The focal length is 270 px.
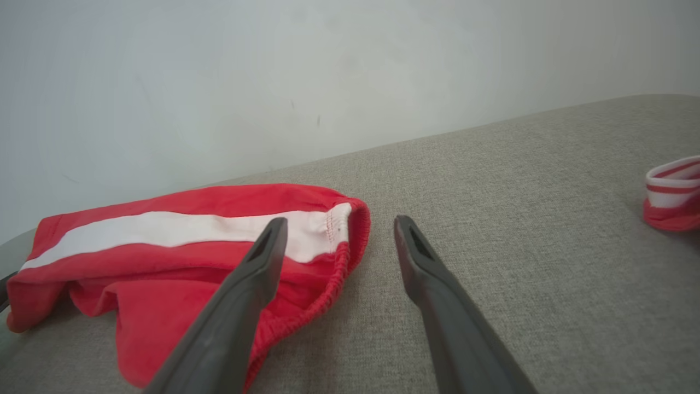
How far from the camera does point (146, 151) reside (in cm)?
48.0

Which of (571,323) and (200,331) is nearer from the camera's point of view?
(200,331)

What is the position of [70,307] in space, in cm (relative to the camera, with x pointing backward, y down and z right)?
(-19.2, 6.6, -21.0)

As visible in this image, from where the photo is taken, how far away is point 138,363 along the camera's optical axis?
11.0 centimetres

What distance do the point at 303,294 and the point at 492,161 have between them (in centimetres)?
17.5

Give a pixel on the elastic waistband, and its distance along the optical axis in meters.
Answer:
[344, 258], 0.122 meters

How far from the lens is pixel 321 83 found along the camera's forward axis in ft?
1.289

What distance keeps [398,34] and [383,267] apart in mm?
335

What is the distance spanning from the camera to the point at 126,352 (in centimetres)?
11.4

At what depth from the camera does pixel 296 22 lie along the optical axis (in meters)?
0.349

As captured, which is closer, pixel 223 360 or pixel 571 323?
pixel 223 360

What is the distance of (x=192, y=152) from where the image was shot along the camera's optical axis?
476mm

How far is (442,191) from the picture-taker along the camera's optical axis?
0.193 metres

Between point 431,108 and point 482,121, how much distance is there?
8.0 centimetres

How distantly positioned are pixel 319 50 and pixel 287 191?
0.951 feet

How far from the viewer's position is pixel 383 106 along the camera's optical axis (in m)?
0.405

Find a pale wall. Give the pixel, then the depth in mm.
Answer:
(274,81), 396 mm

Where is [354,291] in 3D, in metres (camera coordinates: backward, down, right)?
(-0.144, 0.039, 0.002)

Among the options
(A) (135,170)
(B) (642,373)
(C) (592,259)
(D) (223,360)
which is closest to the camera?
(D) (223,360)
